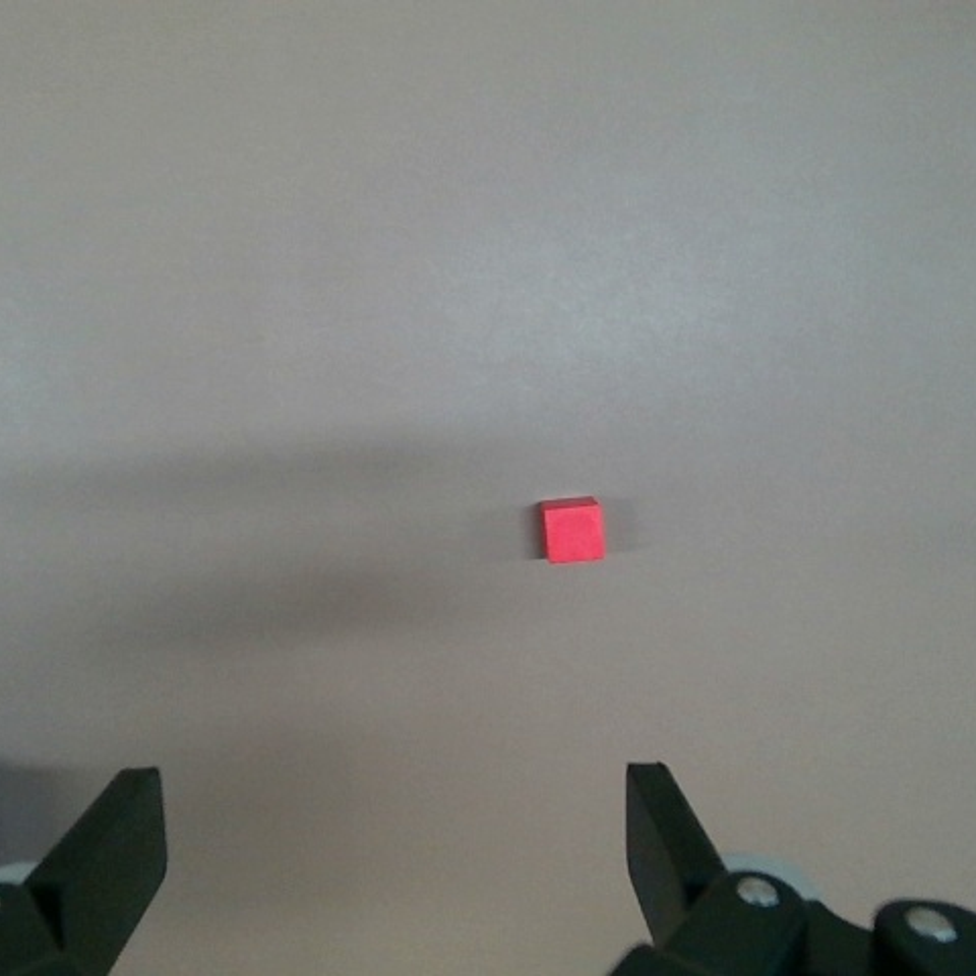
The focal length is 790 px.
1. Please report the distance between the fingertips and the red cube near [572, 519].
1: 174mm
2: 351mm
2
